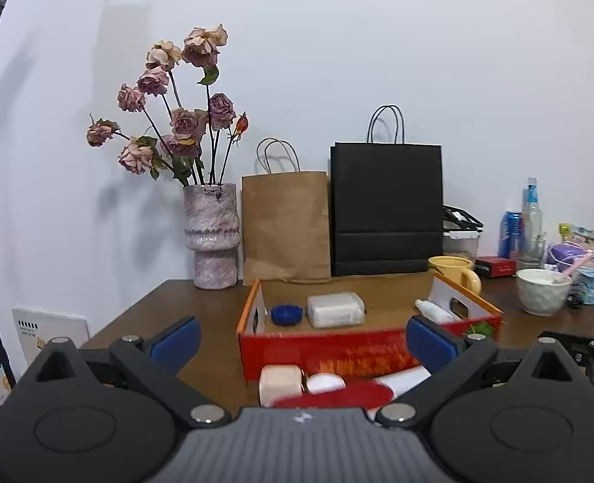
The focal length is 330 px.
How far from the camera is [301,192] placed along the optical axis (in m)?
0.743

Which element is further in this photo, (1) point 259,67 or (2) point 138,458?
(1) point 259,67

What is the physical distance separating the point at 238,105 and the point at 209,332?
0.560 meters

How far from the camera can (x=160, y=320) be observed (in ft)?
1.788

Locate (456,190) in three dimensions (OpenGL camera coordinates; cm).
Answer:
(42.5, 13.7, -79.0)

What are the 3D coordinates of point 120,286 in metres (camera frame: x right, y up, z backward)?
(-0.524, -0.134, -0.859)

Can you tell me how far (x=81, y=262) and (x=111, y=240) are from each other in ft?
0.478

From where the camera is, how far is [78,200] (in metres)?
0.819

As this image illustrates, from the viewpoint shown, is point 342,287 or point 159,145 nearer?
point 342,287

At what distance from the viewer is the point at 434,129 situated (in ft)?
2.508

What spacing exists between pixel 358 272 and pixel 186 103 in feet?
1.999

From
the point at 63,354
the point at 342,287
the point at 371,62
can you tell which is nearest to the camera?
the point at 63,354

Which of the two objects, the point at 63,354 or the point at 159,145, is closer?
the point at 63,354

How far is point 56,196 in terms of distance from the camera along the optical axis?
2.682ft

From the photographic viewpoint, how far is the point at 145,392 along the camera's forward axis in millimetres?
69

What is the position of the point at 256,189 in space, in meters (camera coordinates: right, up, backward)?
(-0.097, 0.123, -0.767)

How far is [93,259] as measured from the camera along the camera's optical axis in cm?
84.8

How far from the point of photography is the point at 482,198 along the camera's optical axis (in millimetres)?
790

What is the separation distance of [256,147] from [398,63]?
17.18 inches

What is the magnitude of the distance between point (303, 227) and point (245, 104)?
348 millimetres

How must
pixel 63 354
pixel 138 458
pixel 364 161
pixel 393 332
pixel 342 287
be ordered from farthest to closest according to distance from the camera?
pixel 364 161, pixel 342 287, pixel 393 332, pixel 63 354, pixel 138 458

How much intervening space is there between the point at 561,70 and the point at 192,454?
126.3 centimetres

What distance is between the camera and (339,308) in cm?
51.0
